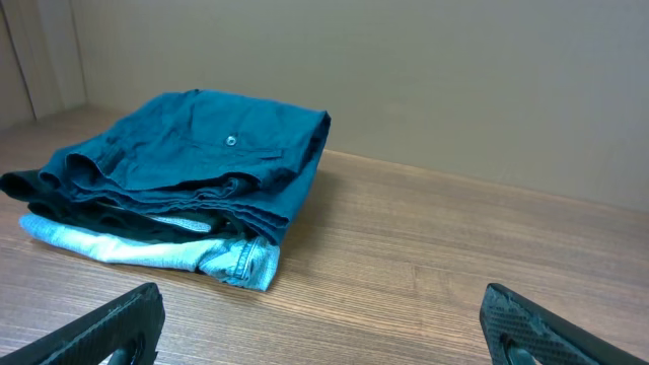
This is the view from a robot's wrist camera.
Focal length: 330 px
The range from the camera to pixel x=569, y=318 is 34cm.
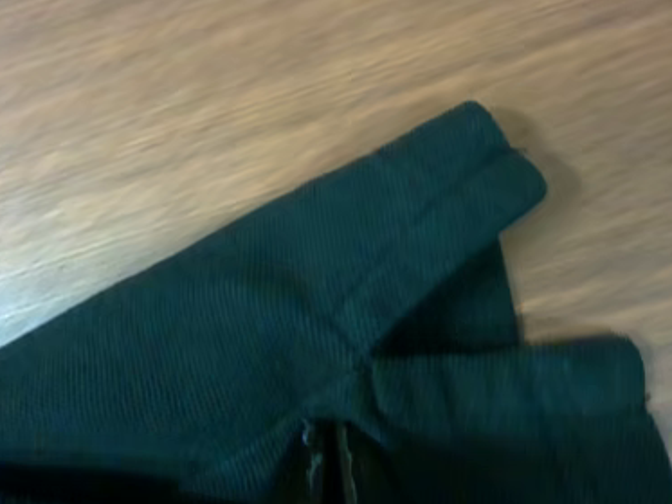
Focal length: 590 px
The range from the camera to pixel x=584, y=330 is 10cm.
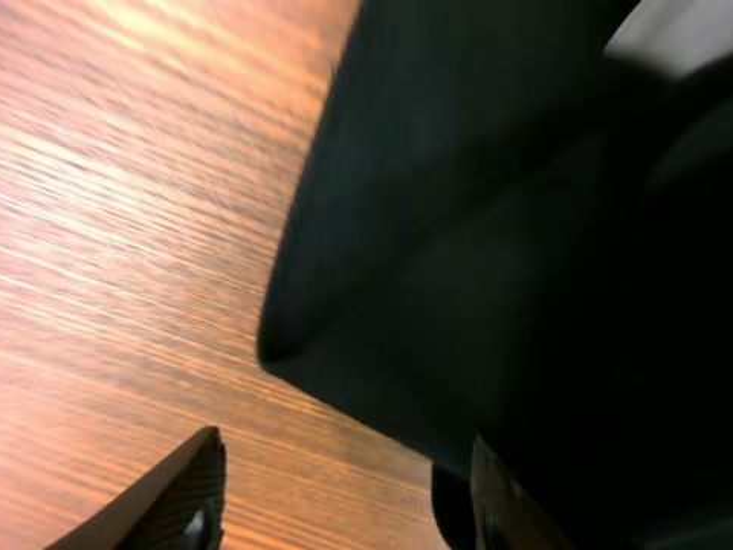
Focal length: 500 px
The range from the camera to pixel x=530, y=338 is 11cm.
